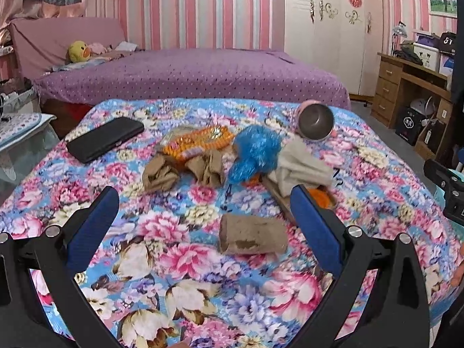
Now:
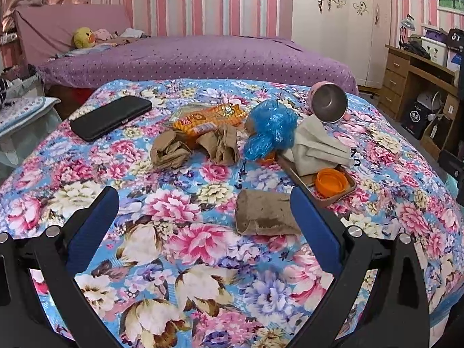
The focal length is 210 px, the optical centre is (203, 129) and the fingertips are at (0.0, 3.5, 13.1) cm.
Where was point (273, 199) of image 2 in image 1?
[251, 223]
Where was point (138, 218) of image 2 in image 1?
[132, 238]
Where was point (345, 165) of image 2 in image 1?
[327, 185]
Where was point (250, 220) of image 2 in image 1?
[229, 242]
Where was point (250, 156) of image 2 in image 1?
[233, 181]
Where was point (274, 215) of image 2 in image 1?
[251, 237]
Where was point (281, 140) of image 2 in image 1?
[264, 165]
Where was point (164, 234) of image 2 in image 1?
[154, 253]
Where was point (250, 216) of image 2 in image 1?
[229, 239]
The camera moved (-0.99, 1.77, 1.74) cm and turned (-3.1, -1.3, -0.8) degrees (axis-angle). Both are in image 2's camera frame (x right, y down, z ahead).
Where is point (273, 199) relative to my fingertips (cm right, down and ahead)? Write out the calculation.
Match in image 1: (251, 223)
Lens distortion: large, but it mostly cancels out here
Corrected for the turn = (251, 223) rotated by (3.1, 1.3, 0.8) degrees = (254, 211)
Parallax in x = 254 − 273 = -19 px
Pixels from centre = 254 − 203 = 51 px
Depth = (focal length × move right − pixels from centre × move ahead) / parallax = (210 × (-0.99) − 51 × 1.74) / (-19) = (-207.9 − 88.74) / (-19) = -296.64 / (-19) = 15.6 cm
Right of the camera ≈ 5.7 cm
Down from the camera ≈ 5.7 cm
From the fingertips = (right, down, depth) − fingertips = (5.7, 5.7, 15.6) − (0.0, 3.5, 13.1) = (5.7, 2.2, 2.5) cm
If I closed now, would that point be between the fingertips? no
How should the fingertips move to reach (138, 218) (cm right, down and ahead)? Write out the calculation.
Match in image 1: (132, 238)
Lens distortion: too large to triangulate
Depth ≈ 17.0 cm
Right of the camera ≈ -5.8 cm
Down from the camera ≈ 8.0 cm
From the fingertips = (right, down, depth) − fingertips = (-5.8, 8.0, 17.0) − (0.0, 3.5, 13.1) = (-5.8, 4.5, 3.9) cm
If I closed now, would that point be between the fingertips? no
